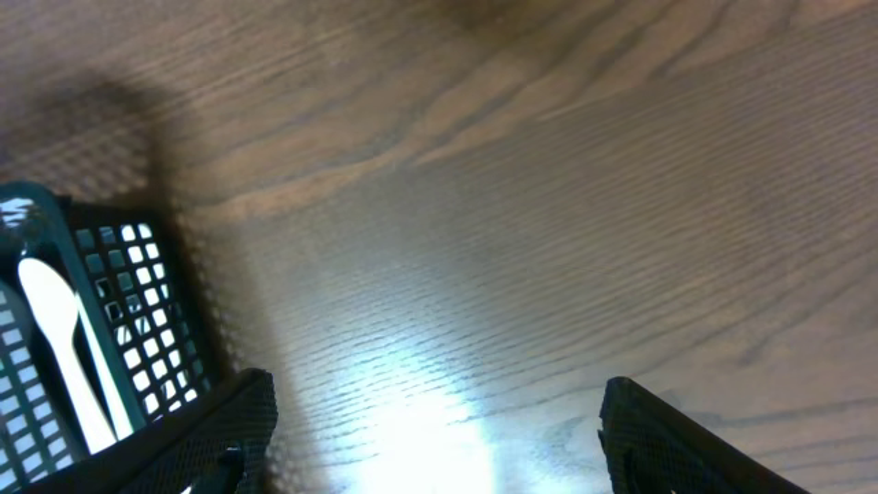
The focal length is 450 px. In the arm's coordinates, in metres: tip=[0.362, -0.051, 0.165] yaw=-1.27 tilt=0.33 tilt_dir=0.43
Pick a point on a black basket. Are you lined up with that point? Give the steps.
Black basket: at (104, 246)
Where the gripper would land: (449, 273)
Offset right in the picture: about -0.167 m
Offset up in the picture: about 0.021 m
Picture right, in the arm's axes = (cos(yaw), sin(yaw)) = (cos(-1.27), sin(-1.27)) = (0.296, -0.955)
Picture up, in the arm's axes = (-sin(yaw), cos(yaw)) = (0.955, 0.296)
Move = offset right * picture right + offset up * picture up = -0.167 * (0.296, -0.955) + 0.021 * (0.955, 0.296) = (-0.029, 0.166) m
Target = tip + move = (0.362, -0.051) + (-0.029, 0.166) = (0.333, 0.115) m
Length of the move = sqrt((-0.029)^2 + 0.166^2) = 0.169 m
Lined up (within 0.02 m)? 0.169 >= 0.02, so no
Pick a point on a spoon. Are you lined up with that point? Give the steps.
Spoon: at (50, 295)
Where the gripper would land: (449, 273)
Offset right in the picture: about -0.244 m
Offset up in the picture: about -0.015 m
Picture right, in the arm's axes = (cos(yaw), sin(yaw)) = (cos(-1.27), sin(-1.27)) = (0.296, -0.955)
Picture up, in the arm's axes = (-sin(yaw), cos(yaw)) = (0.955, 0.296)
Move = offset right * picture right + offset up * picture up = -0.244 * (0.296, -0.955) + (-0.015) * (0.955, 0.296) = (-0.087, 0.229) m
Target = tip + move = (0.362, -0.051) + (-0.087, 0.229) = (0.275, 0.178) m
Length of the move = sqrt((-0.087)^2 + 0.229^2) = 0.245 m
Lined up (within 0.02 m)? 0.245 >= 0.02, so no
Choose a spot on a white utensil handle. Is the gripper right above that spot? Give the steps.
White utensil handle: at (89, 413)
Where the gripper would land: (449, 273)
Offset right in the picture: about -0.229 m
Offset up in the picture: about -0.092 m
Picture right, in the arm's axes = (cos(yaw), sin(yaw)) = (cos(-1.27), sin(-1.27)) = (0.296, -0.955)
Picture up, in the arm's axes = (-sin(yaw), cos(yaw)) = (0.955, 0.296)
Move = offset right * picture right + offset up * picture up = -0.229 * (0.296, -0.955) + (-0.092) * (0.955, 0.296) = (-0.156, 0.191) m
Target = tip + move = (0.362, -0.051) + (-0.156, 0.191) = (0.206, 0.140) m
Length of the move = sqrt((-0.156)^2 + 0.191^2) = 0.247 m
Lined up (within 0.02 m)? 0.247 >= 0.02, so no
